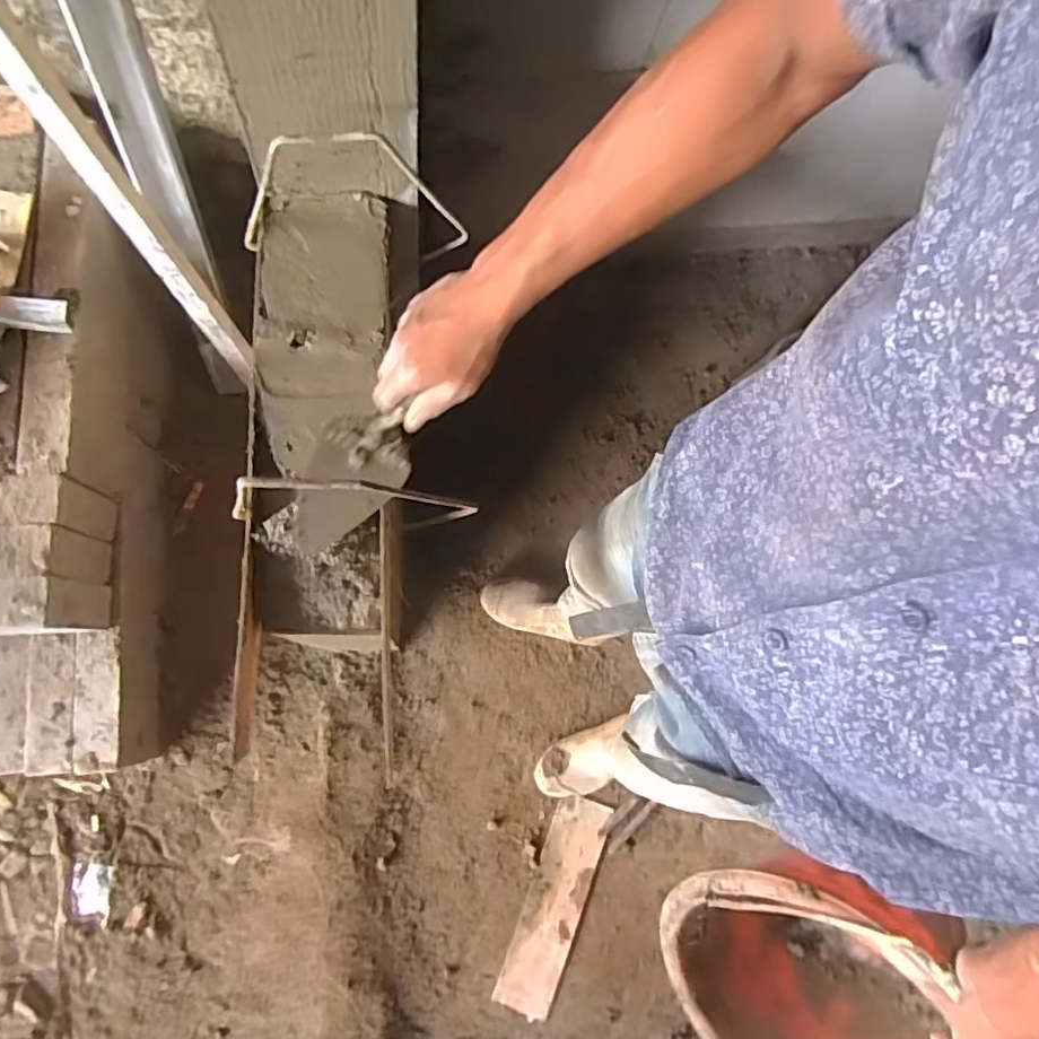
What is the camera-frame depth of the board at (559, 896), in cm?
124.8
